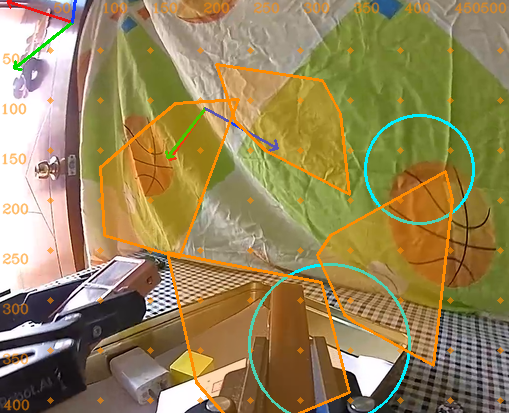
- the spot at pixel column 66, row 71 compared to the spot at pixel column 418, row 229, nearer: the spot at pixel column 418, row 229
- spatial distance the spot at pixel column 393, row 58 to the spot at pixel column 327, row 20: 11.1 cm
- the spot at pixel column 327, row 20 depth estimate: 36.6 cm
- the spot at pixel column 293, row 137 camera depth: 41.1 cm
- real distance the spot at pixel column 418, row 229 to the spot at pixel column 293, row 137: 20.7 cm
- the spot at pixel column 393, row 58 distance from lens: 33.1 cm
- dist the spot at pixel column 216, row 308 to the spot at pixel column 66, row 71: 75.4 cm
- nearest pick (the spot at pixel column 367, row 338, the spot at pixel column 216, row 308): the spot at pixel column 367, row 338
